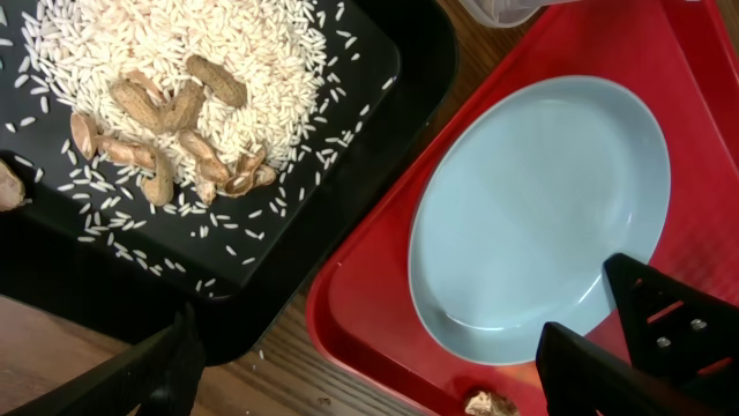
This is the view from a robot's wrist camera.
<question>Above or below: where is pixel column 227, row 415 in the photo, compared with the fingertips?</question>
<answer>below</answer>
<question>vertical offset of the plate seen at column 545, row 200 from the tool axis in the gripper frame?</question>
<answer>down: 28 mm</answer>
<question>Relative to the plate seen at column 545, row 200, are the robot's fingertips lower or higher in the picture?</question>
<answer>lower</answer>
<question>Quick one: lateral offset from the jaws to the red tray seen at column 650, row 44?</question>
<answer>right: 170 mm</answer>
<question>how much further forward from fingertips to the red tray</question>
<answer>approximately 176 mm</answer>
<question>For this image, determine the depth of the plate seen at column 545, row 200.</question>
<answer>approximately 239 mm</answer>
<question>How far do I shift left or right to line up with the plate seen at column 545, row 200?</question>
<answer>right: 112 mm</answer>
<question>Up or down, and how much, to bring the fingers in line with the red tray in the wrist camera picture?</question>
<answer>up: 63 mm</answer>
